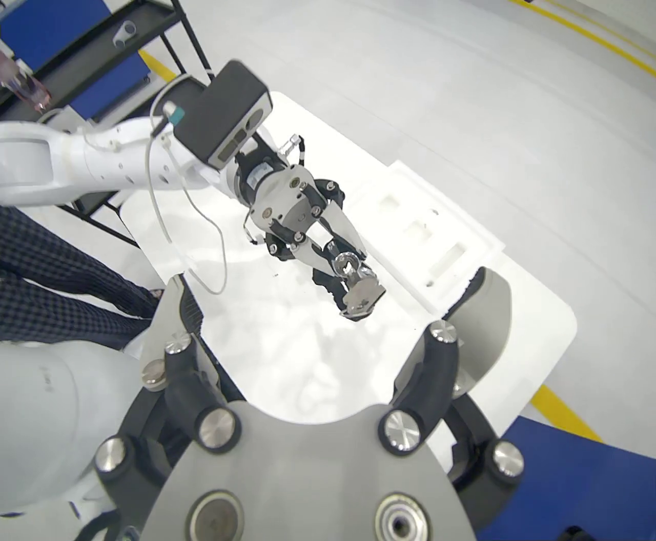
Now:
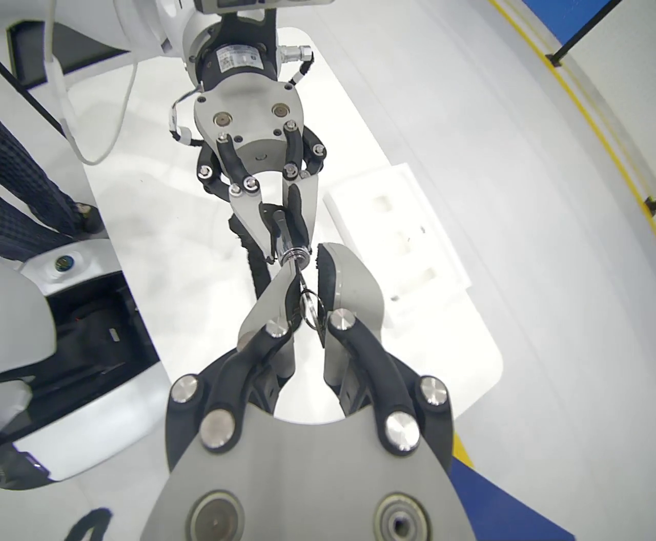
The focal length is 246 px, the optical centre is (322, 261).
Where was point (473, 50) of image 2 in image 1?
[440, 27]
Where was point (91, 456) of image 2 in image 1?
hidden
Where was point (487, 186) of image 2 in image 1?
[507, 143]
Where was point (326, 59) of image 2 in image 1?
[309, 98]
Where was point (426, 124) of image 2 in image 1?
[420, 112]
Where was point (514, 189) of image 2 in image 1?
[537, 134]
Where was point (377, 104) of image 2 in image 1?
[367, 115]
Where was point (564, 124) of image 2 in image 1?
[563, 52]
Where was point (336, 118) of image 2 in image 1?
[326, 147]
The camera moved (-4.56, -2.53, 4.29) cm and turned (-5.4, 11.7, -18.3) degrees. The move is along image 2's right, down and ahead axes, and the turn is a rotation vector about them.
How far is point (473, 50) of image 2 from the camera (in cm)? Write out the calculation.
Match in image 1: (440, 27)
Lens distortion: too large to triangulate
Depth ≈ 159.1 cm
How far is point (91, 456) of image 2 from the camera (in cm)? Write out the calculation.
Match in image 1: hidden, so can't triangulate
Depth ≈ 56.6 cm
